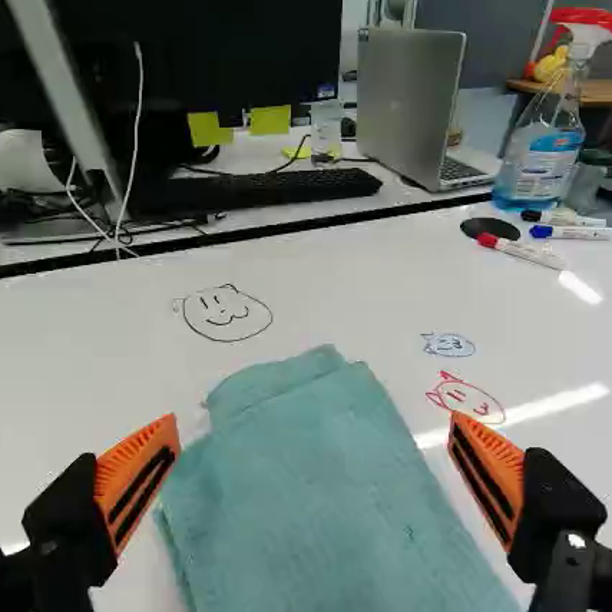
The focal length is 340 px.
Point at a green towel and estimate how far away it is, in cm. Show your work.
Location: (328, 522)
Endpoints: (181, 587), (448, 498)
Span in pixels = √((448 − 181)² + (587 − 498)²) = 281 px
Physical span ≈ 18.4 cm
Depth = focal length × physical span / span in pixels = 340 × 18.4 / 281 = 22.3 cm
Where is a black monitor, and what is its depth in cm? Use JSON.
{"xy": [235, 55], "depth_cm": 47.3}
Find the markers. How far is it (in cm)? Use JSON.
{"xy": [522, 251], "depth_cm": 48.1}
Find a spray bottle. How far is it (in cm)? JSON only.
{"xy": [542, 162], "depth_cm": 54.2}
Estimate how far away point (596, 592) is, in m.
0.100
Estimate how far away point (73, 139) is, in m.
0.422
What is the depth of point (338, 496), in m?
0.237
